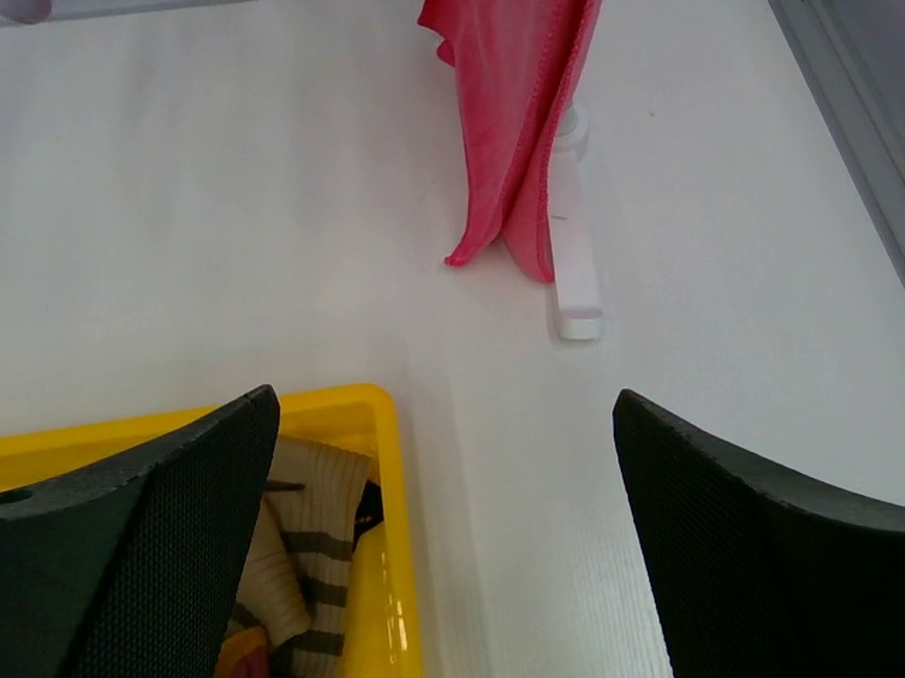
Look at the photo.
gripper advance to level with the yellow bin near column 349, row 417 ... 4 in
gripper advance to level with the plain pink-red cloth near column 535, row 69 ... 7 in
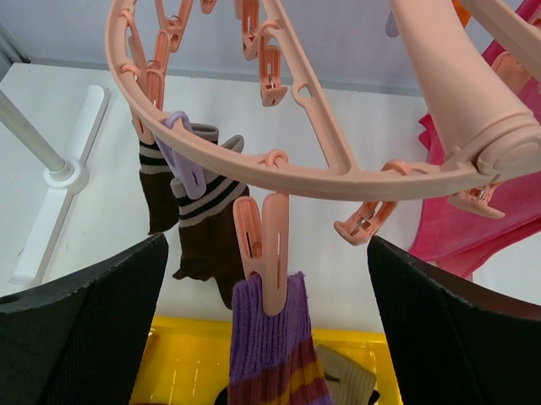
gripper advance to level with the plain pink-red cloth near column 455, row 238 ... 6 in
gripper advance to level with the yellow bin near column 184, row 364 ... 1 in
